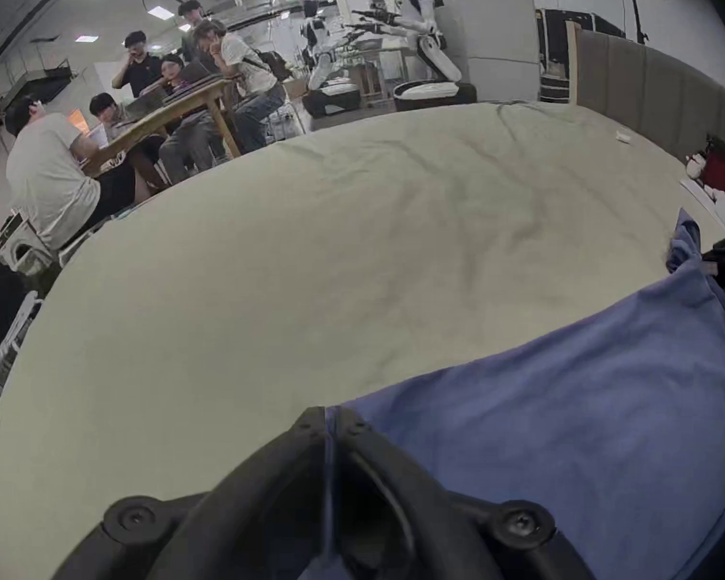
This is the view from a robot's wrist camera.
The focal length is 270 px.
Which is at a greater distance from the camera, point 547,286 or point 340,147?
point 340,147
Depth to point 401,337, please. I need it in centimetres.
19.9
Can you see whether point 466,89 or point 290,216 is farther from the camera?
point 466,89
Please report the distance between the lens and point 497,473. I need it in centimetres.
11.6
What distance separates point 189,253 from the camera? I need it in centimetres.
34.2
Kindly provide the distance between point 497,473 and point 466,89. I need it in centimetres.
258.1
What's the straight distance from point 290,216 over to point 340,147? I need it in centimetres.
26.1
